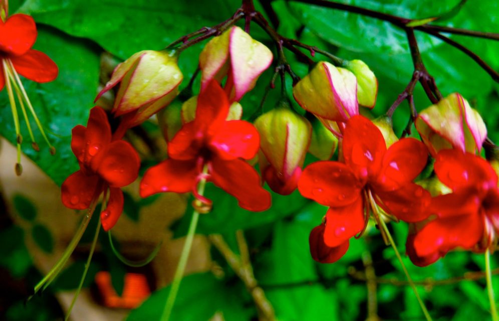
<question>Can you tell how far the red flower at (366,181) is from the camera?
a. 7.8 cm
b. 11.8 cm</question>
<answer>b</answer>
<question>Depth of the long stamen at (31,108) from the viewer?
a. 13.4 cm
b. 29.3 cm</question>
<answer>a</answer>
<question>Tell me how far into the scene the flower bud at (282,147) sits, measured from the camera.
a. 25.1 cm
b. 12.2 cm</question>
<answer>b</answer>
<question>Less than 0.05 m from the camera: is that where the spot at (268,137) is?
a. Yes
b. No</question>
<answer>b</answer>
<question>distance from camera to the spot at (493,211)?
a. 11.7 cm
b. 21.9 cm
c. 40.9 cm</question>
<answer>a</answer>
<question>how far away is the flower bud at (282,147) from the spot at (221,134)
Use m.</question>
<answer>0.014 m.</answer>
